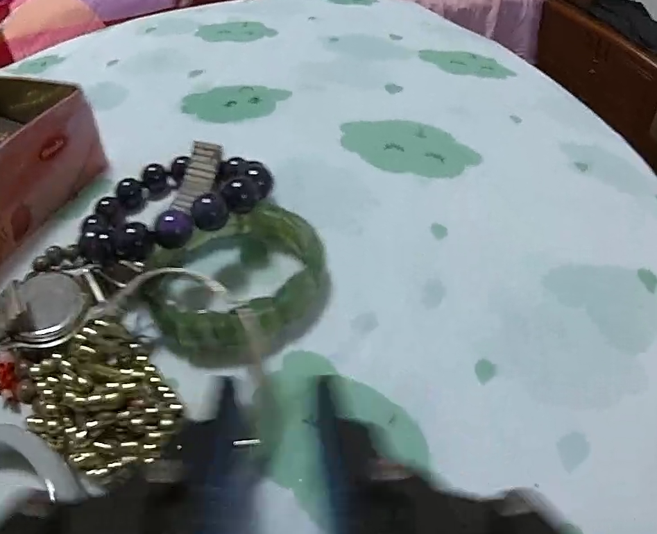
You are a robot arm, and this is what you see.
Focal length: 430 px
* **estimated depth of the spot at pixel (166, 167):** 19.6 centimeters.
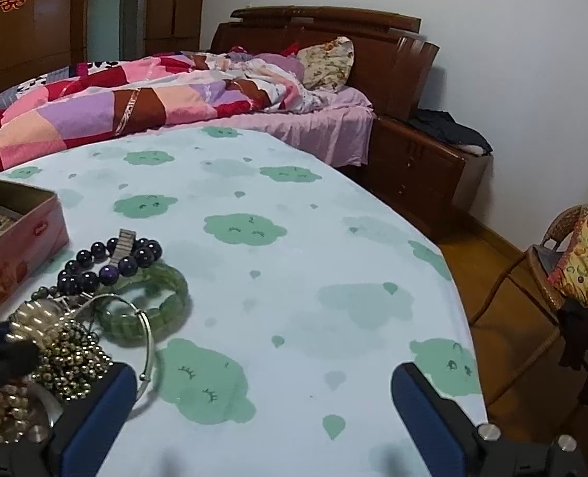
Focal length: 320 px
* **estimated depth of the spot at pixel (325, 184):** 35.5 centimeters.
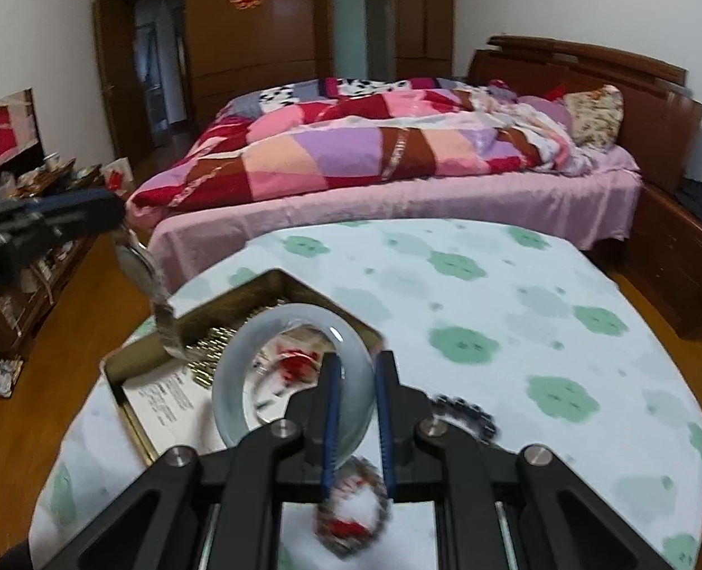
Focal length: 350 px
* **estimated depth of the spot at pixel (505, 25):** 198.8 centimeters.
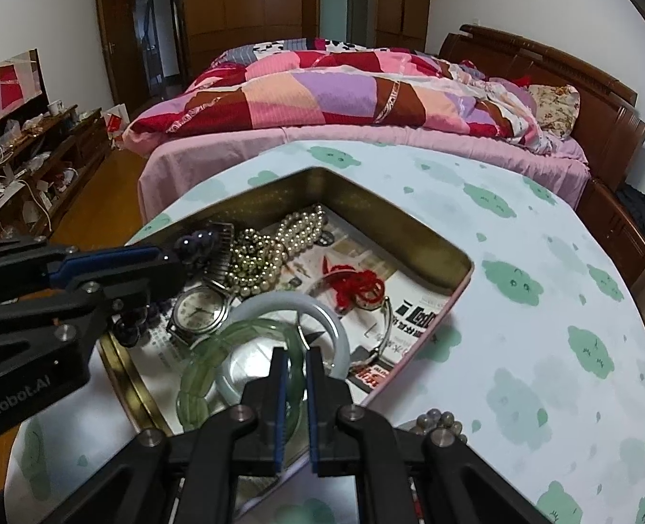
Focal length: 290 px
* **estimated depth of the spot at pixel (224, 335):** 13.2 centimeters.
